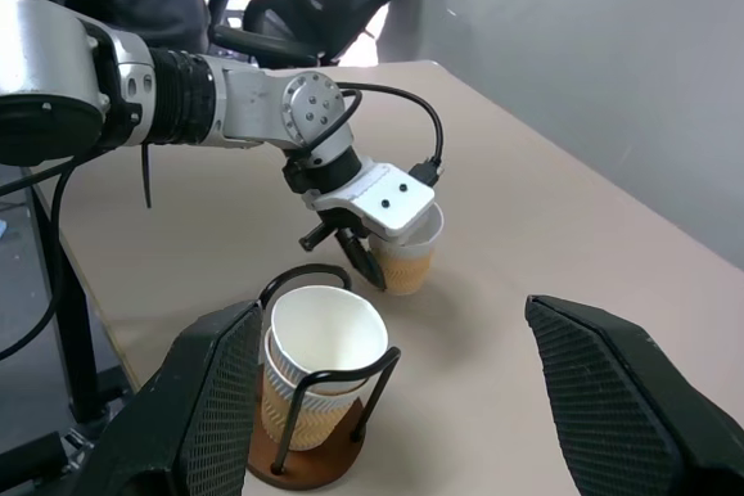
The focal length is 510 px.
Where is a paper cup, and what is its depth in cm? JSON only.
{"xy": [328, 328], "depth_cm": 33.2}
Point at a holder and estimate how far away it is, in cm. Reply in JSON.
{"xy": [316, 467], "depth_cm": 34.8}
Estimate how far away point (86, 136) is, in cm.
27.0
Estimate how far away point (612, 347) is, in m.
0.076
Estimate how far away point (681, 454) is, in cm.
6.1
